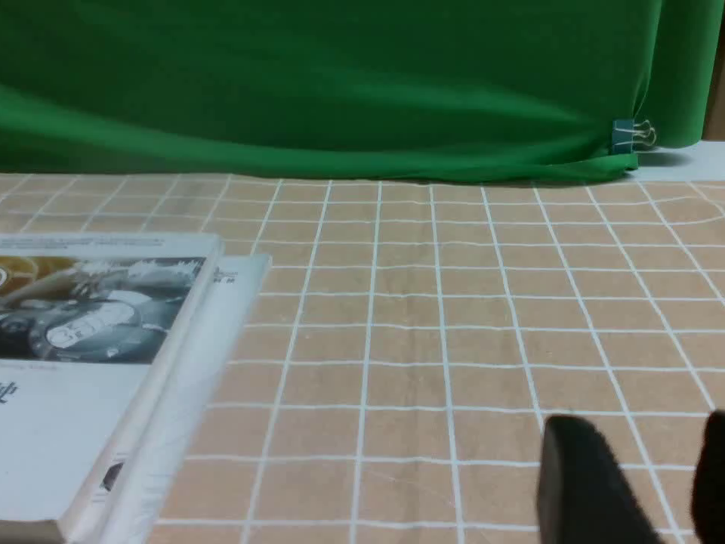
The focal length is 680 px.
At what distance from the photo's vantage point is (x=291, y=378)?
37.7cm

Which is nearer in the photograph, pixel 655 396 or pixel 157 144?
pixel 655 396

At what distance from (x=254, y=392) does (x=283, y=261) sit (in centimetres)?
14.1

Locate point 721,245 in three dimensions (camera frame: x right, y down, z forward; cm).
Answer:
(25.8, -1.9, 48.3)

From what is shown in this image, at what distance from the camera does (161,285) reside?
1.375 ft

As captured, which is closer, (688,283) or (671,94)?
(688,283)

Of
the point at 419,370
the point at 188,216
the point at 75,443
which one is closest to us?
the point at 75,443

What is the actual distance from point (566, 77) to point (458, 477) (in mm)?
389

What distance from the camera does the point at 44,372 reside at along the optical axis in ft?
1.15

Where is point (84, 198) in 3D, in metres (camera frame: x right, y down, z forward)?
(-0.234, -0.062, 0.593)

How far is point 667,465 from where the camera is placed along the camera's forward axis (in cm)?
31.1

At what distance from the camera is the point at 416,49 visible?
22.50 inches

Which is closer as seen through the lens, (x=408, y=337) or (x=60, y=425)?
(x=60, y=425)

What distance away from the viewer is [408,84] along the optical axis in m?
0.59

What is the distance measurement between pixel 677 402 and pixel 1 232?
489mm

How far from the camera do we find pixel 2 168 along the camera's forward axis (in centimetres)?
64.7

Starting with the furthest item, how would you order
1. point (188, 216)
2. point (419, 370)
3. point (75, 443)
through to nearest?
point (188, 216), point (419, 370), point (75, 443)

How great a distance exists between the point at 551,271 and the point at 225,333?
22.0 cm

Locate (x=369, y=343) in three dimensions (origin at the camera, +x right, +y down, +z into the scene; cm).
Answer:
(0.4, 4.2, 40.1)

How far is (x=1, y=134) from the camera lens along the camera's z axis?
0.63 metres

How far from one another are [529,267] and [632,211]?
0.12 meters

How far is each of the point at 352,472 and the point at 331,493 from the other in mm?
15

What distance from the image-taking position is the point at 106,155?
63.2cm
